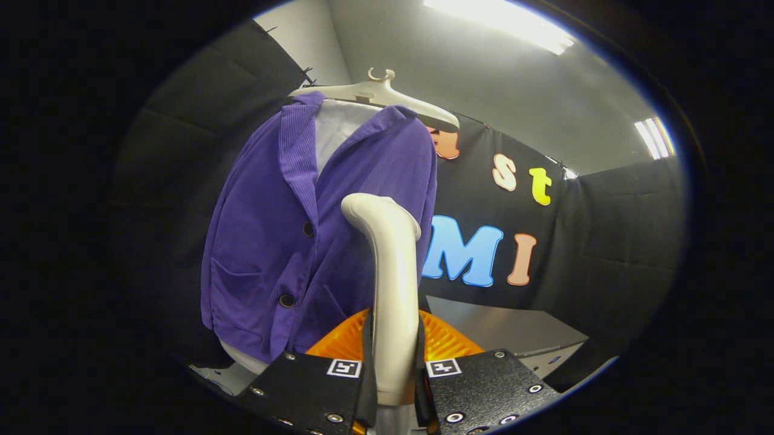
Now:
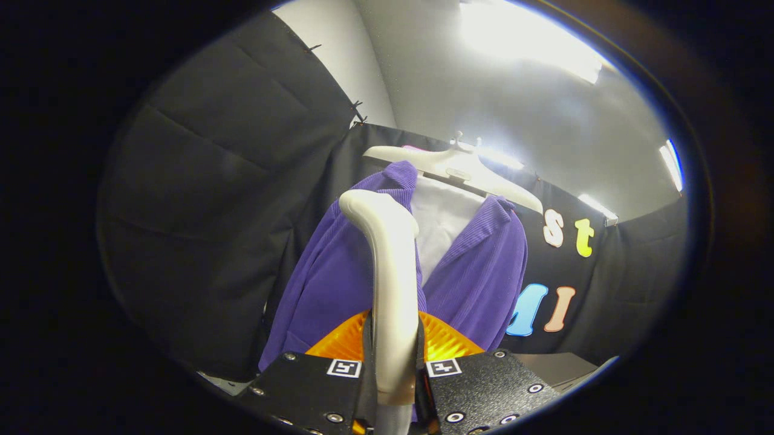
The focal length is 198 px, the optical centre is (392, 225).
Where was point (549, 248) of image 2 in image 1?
[501, 191]
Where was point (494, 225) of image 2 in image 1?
[388, 123]
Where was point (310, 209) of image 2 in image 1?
hidden
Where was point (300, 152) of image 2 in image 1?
[247, 116]
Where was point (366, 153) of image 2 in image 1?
[290, 95]
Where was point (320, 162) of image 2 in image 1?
hidden
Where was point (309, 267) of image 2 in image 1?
[229, 185]
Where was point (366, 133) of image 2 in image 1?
hidden
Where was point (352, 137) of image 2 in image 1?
hidden
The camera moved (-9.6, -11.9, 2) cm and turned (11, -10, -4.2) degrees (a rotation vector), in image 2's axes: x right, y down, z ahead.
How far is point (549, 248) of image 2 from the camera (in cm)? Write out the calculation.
In image 1: (501, 191)
Lens distortion: too large to triangulate
Depth ≈ 75.8 cm
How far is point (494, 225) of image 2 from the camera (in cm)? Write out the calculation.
In image 1: (388, 123)
Lens distortion: too large to triangulate
Depth ≈ 26.4 cm
